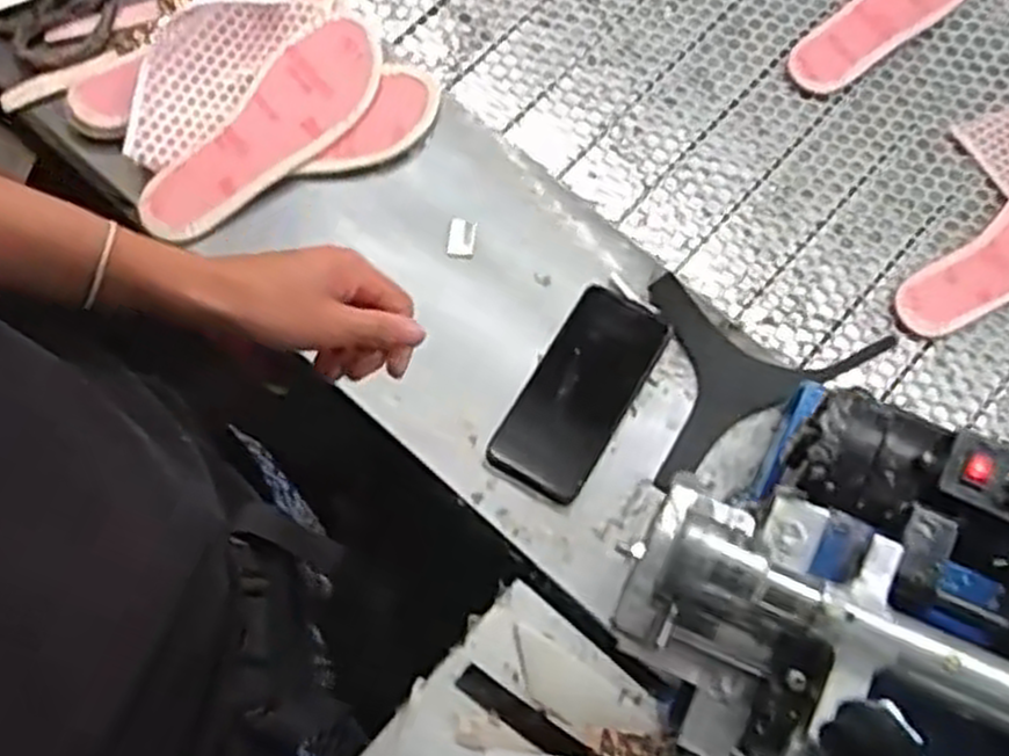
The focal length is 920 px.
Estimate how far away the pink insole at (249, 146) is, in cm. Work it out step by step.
Edge pixels: (159, 238), (374, 31)
Actual span ≈ 24.4 cm
Span in the image = √((374 − 159)² + (238 − 31)²) = 298 px
Depth = focal length × actual span / span in the image = 920 × 24.4 / 298 = 75.3 cm
